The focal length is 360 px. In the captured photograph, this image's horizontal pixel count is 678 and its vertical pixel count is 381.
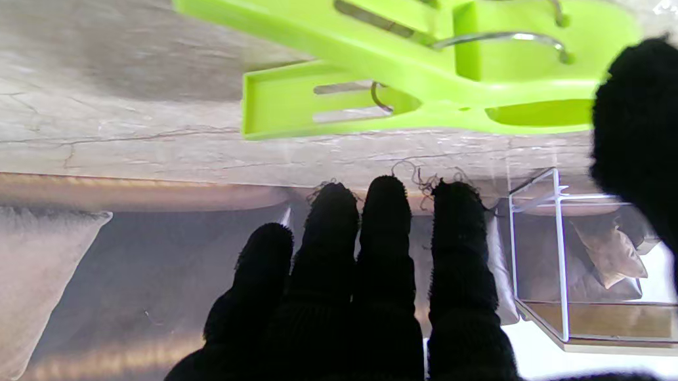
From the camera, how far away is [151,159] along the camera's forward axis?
0.328 metres

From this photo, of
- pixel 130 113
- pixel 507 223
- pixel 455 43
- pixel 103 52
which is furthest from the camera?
pixel 507 223

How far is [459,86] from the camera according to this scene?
101 millimetres

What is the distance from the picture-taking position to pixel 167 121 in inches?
8.62

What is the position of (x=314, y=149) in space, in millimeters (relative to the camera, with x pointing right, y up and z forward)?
(-20, 33, 288)

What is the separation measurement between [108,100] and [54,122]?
0.066m

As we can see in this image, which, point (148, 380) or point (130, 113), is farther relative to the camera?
point (148, 380)

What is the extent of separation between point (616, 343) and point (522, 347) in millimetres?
318

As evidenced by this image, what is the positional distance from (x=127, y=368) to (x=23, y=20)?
39.2cm

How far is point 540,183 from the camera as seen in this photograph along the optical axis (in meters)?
0.434

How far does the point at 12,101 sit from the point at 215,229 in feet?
0.997

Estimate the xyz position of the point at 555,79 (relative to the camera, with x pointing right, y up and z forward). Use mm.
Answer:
(62, 32, 100)

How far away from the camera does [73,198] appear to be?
410 mm

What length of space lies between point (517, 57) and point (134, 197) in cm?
45.1

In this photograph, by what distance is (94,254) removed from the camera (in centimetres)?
41.2

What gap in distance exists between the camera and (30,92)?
0.172m

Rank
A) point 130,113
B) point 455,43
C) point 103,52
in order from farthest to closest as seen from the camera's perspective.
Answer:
point 130,113 → point 103,52 → point 455,43

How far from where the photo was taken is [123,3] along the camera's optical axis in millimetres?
107

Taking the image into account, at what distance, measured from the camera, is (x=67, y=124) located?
0.733 ft

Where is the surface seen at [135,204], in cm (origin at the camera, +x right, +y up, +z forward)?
(-24.4, -1.7, 43.9)

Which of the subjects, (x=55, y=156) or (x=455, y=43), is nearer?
(x=455, y=43)

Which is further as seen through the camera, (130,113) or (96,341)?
(96,341)

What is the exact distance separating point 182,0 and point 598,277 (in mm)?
990
